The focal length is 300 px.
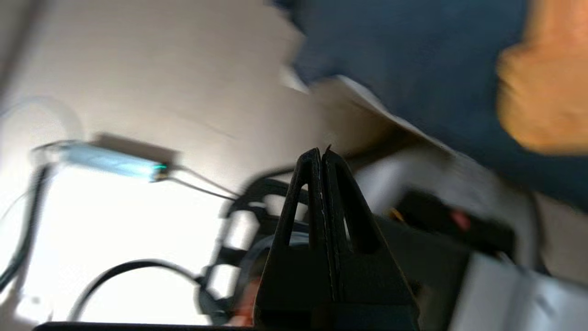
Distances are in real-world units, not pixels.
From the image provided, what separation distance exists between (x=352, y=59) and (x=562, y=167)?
312 millimetres

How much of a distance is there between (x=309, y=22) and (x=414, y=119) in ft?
0.63

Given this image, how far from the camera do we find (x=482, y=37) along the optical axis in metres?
0.29

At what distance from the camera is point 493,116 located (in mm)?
358

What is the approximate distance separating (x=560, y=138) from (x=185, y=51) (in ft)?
3.06

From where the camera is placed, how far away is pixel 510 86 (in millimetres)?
314

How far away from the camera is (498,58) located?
0.30 metres

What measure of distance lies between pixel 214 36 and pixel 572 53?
887 millimetres

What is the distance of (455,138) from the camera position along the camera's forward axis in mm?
421

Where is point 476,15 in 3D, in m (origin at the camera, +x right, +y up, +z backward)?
(0.170, 0.143, -0.277)

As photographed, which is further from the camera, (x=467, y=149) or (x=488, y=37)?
(x=467, y=149)

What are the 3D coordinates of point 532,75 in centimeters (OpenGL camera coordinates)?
(23.8, 9.3, -29.6)

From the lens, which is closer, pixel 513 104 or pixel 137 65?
pixel 513 104

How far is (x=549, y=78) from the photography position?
11.50 inches

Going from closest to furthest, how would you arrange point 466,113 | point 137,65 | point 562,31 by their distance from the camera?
1. point 562,31
2. point 466,113
3. point 137,65

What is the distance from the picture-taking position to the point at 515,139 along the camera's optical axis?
0.37 metres

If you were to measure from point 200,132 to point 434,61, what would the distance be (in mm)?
748

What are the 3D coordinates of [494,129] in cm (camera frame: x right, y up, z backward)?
(25.5, 4.9, -37.8)

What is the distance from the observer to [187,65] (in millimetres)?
930

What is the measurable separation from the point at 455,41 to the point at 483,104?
0.10 m

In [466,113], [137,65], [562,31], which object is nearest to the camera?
[562,31]

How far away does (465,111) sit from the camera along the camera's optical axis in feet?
1.22

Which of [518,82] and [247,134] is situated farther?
[247,134]
